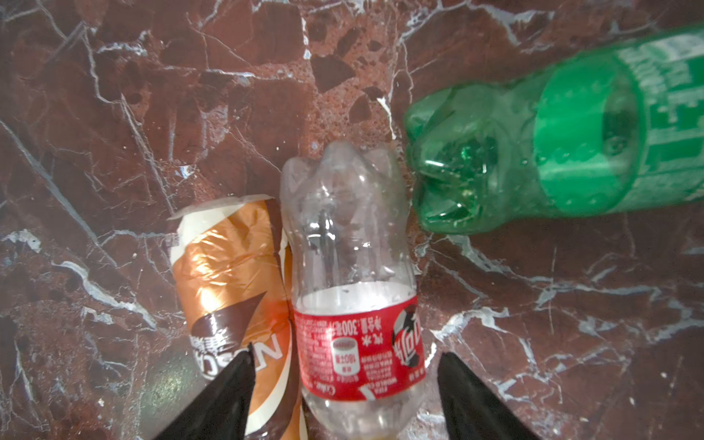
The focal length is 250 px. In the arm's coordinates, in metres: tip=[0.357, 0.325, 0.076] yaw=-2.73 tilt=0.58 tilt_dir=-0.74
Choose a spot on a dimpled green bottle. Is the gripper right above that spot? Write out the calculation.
Dimpled green bottle: at (583, 139)
Spot straight below the gripper: (340, 362)
Offset right in the picture ≈ 0.083 m
Offset up in the picture ≈ 0.074 m
Picture right, in the arm's axes = (cos(yaw), sin(yaw)) = (cos(-2.73), sin(-2.73)) = (-0.916, -0.400)
Picture up, in the arm's axes = (-sin(yaw), cos(yaw)) = (0.400, -0.916)
Move = offset right × picture right + offset up × picture up = 0.083 × (-0.916, -0.400) + 0.074 × (0.400, -0.916) = (-0.046, -0.101) m
Goal = tip + move = (0.357, 0.325) + (-0.046, -0.101) = (0.311, 0.224) m
Distance to move = √((-0.046)² + (-0.101)²) = 0.111 m
Lined up (within 0.02 m)? 0.111 ≥ 0.02, so no
